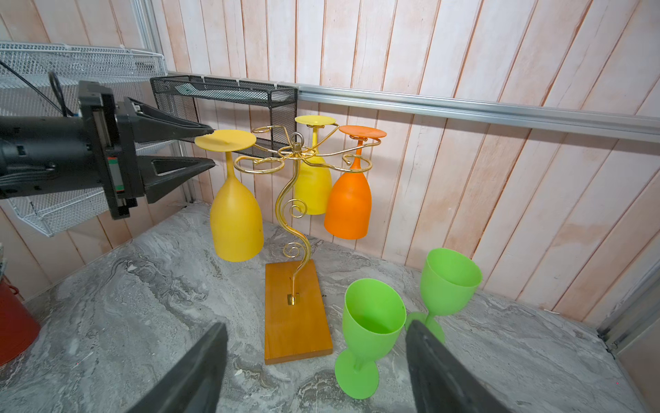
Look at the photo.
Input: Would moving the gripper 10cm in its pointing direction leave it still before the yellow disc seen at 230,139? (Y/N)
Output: Y
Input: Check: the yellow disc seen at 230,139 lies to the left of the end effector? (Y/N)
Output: Y
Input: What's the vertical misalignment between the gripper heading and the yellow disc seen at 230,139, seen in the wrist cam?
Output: up: 2.4cm
